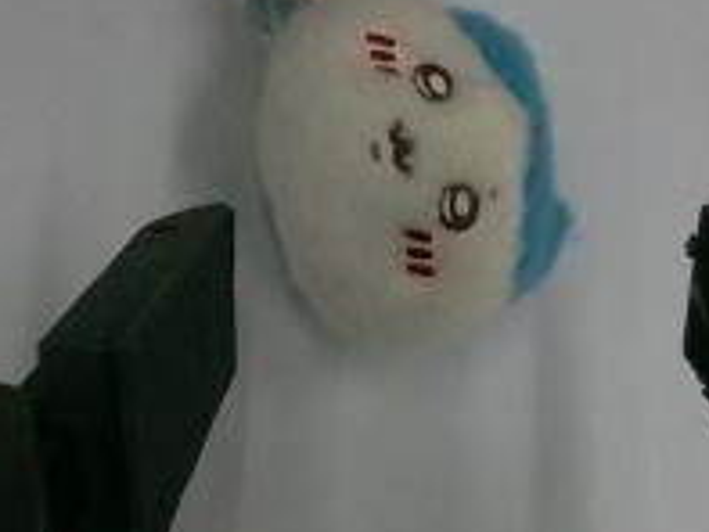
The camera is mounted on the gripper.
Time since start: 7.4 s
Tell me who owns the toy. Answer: I can't tell from the photo
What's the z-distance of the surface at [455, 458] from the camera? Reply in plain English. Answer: Estimated at 0.155 m.
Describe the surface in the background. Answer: A plain, whitish surface
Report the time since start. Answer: 7.4 s
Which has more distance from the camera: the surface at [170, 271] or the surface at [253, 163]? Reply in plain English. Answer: It would be the surface at [253, 163].
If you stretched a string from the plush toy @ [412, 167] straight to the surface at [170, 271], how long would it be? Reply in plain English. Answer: It comes to 0.050 m.
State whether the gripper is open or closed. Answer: Open
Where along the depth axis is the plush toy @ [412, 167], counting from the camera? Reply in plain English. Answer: Looks like 0.119 m.
